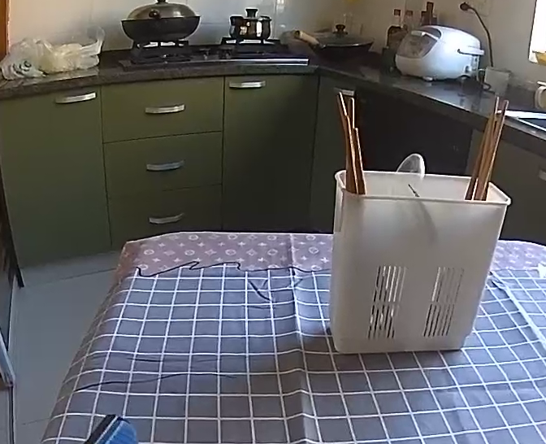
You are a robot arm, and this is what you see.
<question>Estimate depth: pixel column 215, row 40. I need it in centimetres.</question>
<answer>228.0 cm.</answer>
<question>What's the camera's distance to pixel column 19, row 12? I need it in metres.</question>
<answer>1.867 m.</answer>
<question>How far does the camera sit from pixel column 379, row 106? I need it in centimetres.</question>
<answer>163.1 cm.</answer>
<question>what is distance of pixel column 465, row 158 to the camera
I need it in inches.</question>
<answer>50.7 in.</answer>
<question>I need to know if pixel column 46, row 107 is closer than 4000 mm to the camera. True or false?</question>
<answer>True.</answer>
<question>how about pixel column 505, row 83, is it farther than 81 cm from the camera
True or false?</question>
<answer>True.</answer>
